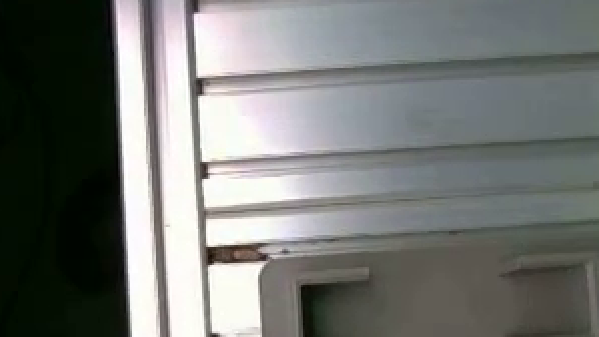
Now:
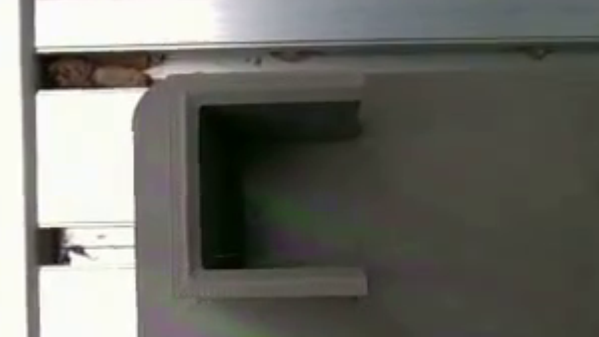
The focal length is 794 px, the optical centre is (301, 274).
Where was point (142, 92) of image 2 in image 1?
[261, 265]
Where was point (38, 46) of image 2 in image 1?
[207, 244]
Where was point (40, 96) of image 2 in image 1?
[210, 269]
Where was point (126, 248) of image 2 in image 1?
out of view
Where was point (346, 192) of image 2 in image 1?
[362, 309]
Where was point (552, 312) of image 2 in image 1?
out of view
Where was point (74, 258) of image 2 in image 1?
out of view
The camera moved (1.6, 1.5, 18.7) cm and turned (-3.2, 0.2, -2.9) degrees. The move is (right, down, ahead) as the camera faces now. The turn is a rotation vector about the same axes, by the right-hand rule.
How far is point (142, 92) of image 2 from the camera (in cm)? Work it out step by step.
Same point in image 1: (261, 265)
Lens distortion: small
Corrected for the turn = (261, 265) rotated by (3.2, -0.2, 2.9) degrees = (260, 218)
Parallax in y = 218 - 92 = 126 px
Pixels from centre = 218 - 274 = -56 px
Depth = (focal length * move down - pixels from centre * move ahead) / parallax = (794 * 1.5 - (-56) * 18.7) / 126 = (1191 - (-1047.2)) / 126 = 2238.2 / 126 = 17.8 cm
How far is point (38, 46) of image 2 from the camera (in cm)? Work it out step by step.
Same point in image 1: (207, 244)
Lens distortion: small
Corrected for the turn = (207, 244) rotated by (3.2, -0.2, 2.9) degrees = (207, 195)
Parallax in x = 207 - 38 = 169 px
Pixels from centre = 207 - 301 = -94 px
Depth = (focal length * move right - pixels from centre * move ahead) / parallax = (794 * 1.6 - (-94) * 18.7) / 169 = (1270.4 - (-1757.8)) / 169 = 3028.2 / 169 = 17.9 cm
